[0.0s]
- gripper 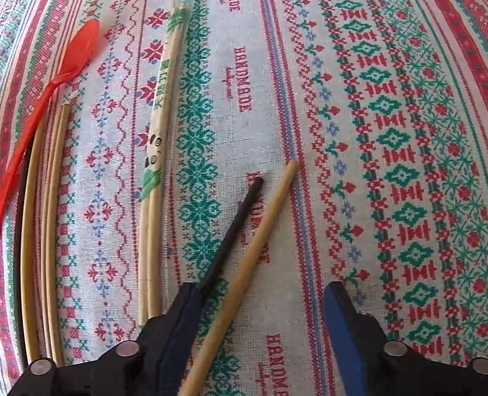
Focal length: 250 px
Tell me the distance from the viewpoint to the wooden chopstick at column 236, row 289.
~12.2 centimeters.
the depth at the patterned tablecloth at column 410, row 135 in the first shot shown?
~12.5 centimeters.
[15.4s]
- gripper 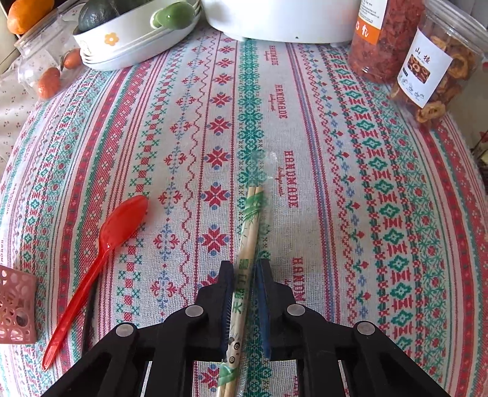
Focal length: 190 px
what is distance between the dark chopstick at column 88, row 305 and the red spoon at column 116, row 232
~6.1 centimeters.
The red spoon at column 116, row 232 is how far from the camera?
~13.0 centimeters.
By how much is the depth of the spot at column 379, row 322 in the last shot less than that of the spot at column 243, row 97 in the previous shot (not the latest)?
4.0 centimeters.
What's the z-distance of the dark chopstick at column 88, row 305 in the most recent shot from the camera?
~11.6 centimeters.
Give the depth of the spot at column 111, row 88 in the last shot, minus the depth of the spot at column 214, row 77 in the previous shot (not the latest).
5.1 centimeters.
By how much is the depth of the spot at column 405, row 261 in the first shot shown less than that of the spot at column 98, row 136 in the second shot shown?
5.6 centimeters.
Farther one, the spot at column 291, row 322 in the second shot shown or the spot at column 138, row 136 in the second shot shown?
The spot at column 138, row 136 in the second shot shown.
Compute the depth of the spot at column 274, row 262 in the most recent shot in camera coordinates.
~12.3 centimeters.
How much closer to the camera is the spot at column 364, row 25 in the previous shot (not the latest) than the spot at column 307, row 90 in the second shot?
2.9 centimeters.
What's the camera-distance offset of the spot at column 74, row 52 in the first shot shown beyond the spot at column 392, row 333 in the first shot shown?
~5.2 centimeters.
